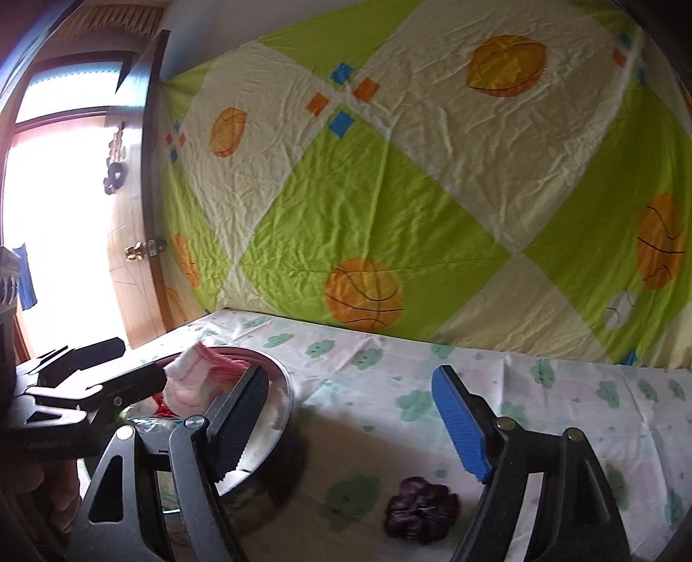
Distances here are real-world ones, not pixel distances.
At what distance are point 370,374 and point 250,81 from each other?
2.049ft

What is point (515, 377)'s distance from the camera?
1.047ft

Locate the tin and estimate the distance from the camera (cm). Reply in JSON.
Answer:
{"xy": [283, 389], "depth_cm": 25.6}

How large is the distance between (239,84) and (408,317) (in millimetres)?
615

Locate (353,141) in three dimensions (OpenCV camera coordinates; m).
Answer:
(0.006, -0.243, 0.363)

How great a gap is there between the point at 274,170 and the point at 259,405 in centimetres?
45.7

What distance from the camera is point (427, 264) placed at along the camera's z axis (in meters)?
0.385

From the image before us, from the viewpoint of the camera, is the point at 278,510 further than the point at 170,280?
No

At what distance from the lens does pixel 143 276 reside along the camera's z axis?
0.749 meters

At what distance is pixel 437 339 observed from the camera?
442mm

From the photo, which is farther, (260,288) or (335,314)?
(260,288)

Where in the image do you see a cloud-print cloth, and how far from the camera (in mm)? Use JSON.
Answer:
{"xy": [562, 411], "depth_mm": 231}

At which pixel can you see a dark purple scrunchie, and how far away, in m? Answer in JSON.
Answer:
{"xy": [422, 515], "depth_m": 0.144}

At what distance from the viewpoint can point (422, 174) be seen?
0.338m

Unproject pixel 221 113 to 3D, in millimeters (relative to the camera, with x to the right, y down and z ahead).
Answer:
(-298, -432, 457)

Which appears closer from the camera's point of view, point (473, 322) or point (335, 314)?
point (473, 322)

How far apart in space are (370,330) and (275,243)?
0.818ft

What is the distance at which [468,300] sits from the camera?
15.23 inches

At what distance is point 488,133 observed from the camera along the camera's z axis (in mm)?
274

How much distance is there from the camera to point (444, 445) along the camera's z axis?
0.236 m
